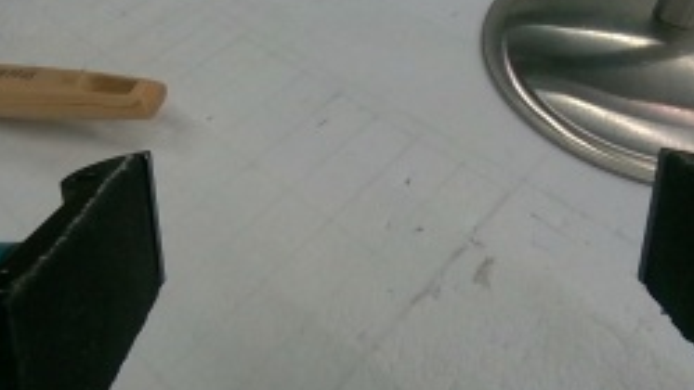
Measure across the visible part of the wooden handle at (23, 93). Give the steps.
Physical size: about 1.9 cm
Endpoints: (22, 118), (26, 68)
Apparent size = sqrt((26 - 22)^2 + (118 - 68)^2) = 50 px
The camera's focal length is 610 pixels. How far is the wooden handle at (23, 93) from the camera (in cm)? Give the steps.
Distance = focal length * physical size / apparent size = 610 * 1.9 / 50 = 23.2 cm
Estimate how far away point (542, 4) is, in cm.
26.5
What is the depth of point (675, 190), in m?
0.090
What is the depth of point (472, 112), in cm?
23.2
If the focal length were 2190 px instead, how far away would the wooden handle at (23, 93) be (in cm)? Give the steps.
Distance = focal length * physical size / apparent size = 2190 * 1.9 / 50 = 83.2 cm
